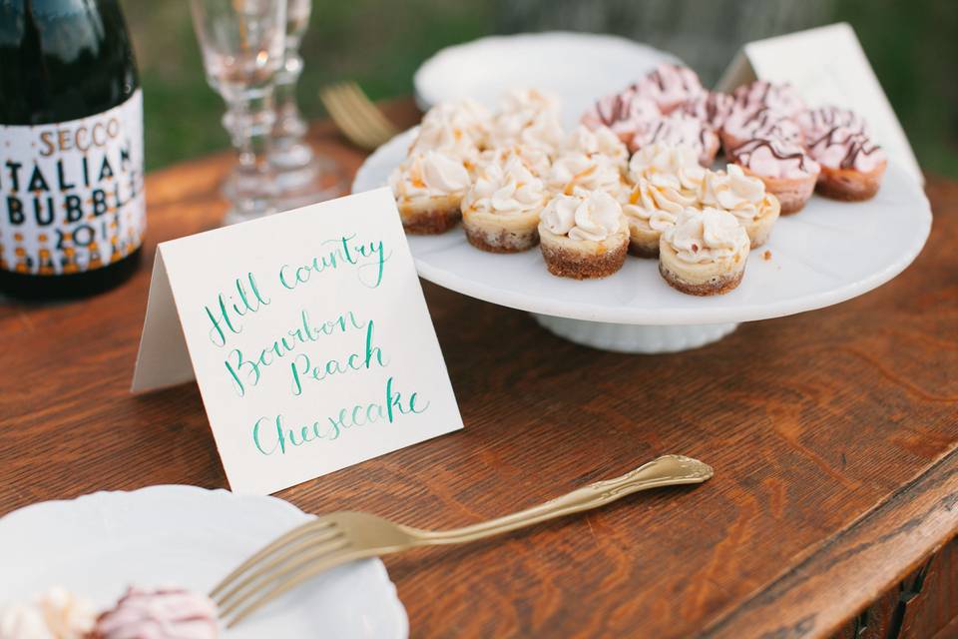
Q1. I want to know how far the whipped cream swirl at [583, 216] is from the camera.
A1. It's roughly 66.1 cm from the lens.

Q2. Please give distance of the white marble cake stand at [664, 313] from the graham cracker crust at [702, 288].
A2. About 2.8 cm.

Q3. Depth reading at the white marble cake stand at [664, 313]?
A3. Roughly 63.0 cm.

